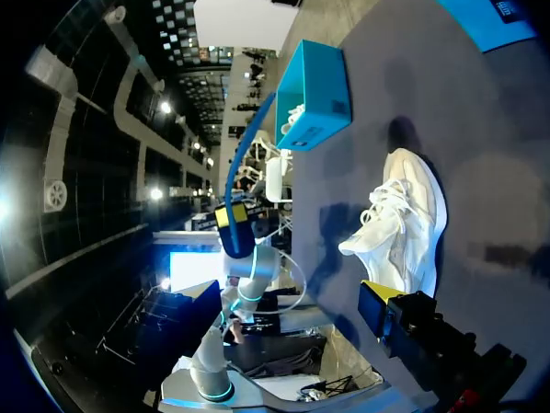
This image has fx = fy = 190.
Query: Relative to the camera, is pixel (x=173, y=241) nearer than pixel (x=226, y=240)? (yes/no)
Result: No.
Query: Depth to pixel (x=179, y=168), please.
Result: 7.21 metres.
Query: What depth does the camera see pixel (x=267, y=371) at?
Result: 2.21 metres.
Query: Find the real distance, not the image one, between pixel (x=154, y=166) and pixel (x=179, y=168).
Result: 1.29 metres.
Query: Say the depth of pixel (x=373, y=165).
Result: 0.40 metres.
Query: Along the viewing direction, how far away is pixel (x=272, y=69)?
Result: 5.44 metres.
